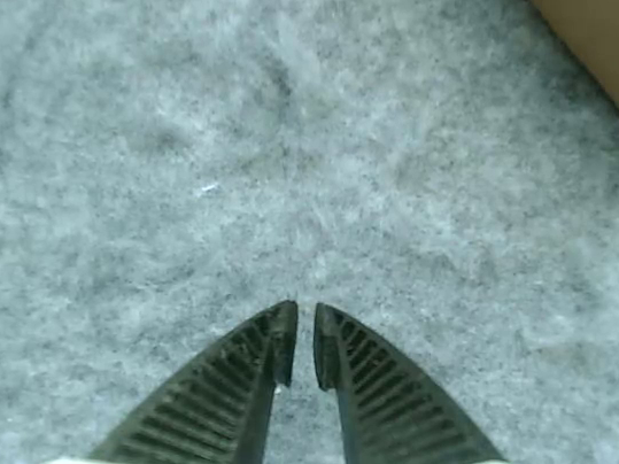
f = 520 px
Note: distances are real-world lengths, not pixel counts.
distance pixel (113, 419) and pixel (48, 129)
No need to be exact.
8 cm
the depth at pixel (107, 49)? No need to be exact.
16 cm
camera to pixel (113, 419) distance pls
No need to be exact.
14 cm
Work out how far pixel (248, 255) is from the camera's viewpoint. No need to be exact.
15 cm
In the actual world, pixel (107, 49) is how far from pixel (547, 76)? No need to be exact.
13 cm
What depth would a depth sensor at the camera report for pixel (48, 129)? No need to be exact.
16 cm
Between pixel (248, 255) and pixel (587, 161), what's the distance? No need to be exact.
10 cm
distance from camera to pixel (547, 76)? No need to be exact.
14 cm
